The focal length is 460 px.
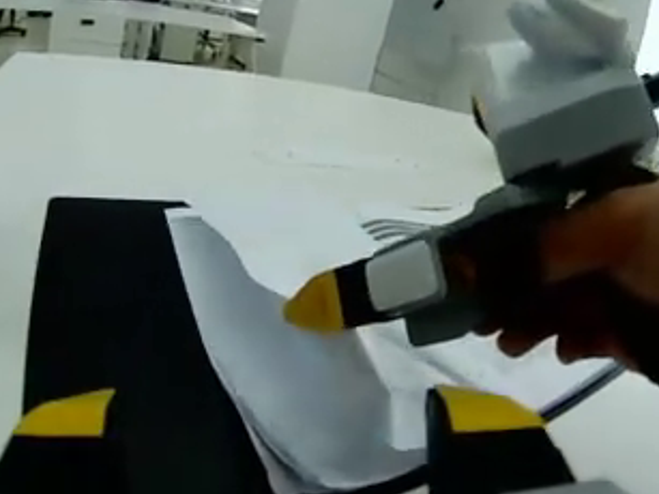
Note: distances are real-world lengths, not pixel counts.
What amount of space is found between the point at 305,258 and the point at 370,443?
18.3 cm

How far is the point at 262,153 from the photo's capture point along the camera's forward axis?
595 mm

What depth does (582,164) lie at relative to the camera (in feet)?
0.45

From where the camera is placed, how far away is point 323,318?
0.20 m

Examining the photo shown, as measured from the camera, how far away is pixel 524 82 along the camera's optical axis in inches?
5.76

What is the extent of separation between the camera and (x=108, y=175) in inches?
16.66

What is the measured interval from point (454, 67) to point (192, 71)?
2.62 metres

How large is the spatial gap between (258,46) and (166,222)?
295.7 cm

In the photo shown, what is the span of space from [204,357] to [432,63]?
11.238ft

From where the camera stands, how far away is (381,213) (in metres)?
0.50

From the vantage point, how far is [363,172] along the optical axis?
0.63 m

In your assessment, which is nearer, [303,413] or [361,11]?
[303,413]

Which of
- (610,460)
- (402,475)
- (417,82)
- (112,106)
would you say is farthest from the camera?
(417,82)

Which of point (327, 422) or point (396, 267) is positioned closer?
point (396, 267)

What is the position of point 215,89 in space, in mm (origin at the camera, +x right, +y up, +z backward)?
(-229, 319, -858)

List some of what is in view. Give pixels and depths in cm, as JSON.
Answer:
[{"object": "page", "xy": [293, 381], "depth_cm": 26.4}]

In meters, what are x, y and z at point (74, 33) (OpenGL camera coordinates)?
(-1.256, 1.040, -1.796)

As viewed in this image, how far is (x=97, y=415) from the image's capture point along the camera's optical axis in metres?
0.09
